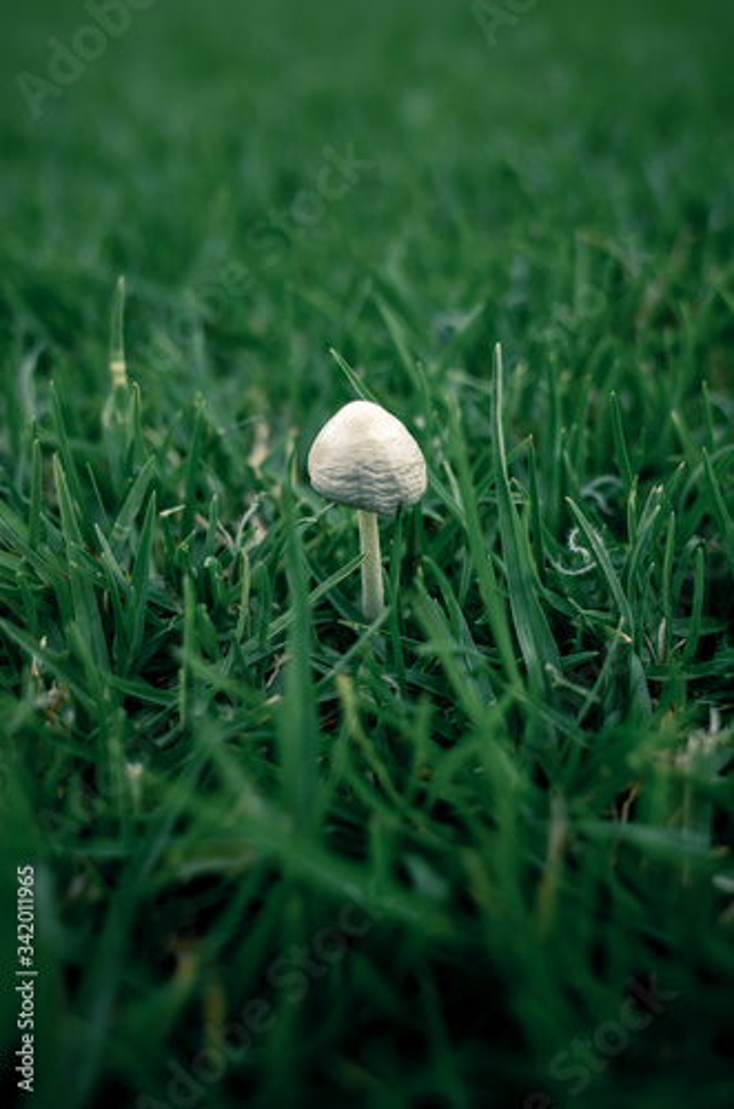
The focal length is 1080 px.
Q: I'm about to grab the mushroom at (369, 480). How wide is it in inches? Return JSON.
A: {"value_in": 0.9}
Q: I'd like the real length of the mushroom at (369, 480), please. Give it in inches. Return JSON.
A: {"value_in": 1.6}
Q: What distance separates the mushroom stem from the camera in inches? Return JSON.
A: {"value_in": 9.0}
